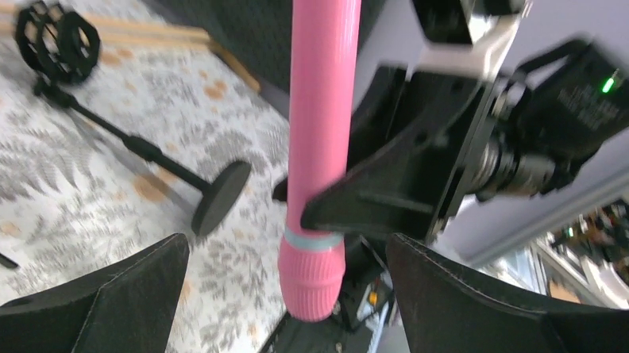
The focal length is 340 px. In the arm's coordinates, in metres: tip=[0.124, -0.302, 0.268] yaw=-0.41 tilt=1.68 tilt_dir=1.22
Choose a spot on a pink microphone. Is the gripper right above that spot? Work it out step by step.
Pink microphone: at (326, 19)
Going straight down, the gripper lands: below the image
Error right in the image ≈ -0.022 m
Error up in the image ≈ 0.068 m
Image right, in the arm's axes = (cos(yaw), sin(yaw)) = (cos(-0.41), sin(-0.41)) = (0.917, -0.399)
Image up, in the arm's axes = (-sin(yaw), cos(yaw)) = (0.399, 0.917)
Move = error right × image right + error up × image up = -0.022 × (0.917, -0.399) + 0.068 × (0.399, 0.917) = (0.007, 0.071) m
Target = tip + move = (0.124, -0.302) + (0.007, 0.071) = (0.131, -0.231) m
Length of the move = √(0.007² + 0.071²) = 0.071 m
Lined up (within 0.02 m)? 0.071 ≥ 0.02, so no
